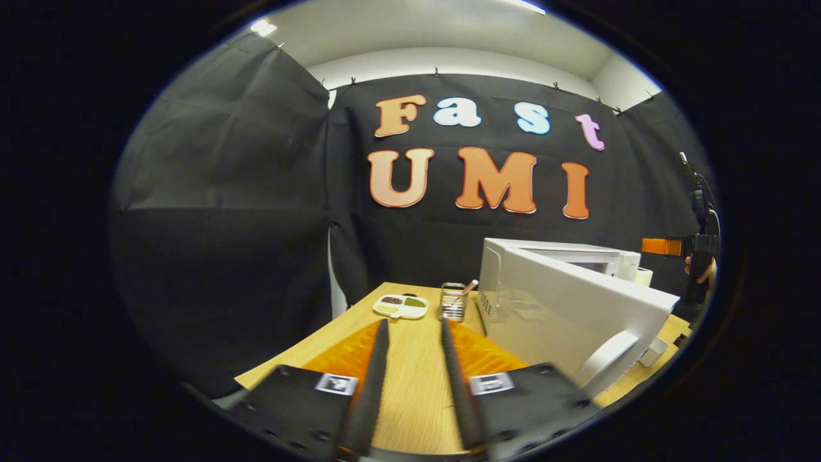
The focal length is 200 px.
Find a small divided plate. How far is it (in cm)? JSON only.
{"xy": [401, 306], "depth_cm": 57.6}
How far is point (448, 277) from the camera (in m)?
0.919
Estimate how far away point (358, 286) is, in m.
1.030
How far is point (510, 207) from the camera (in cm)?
81.5
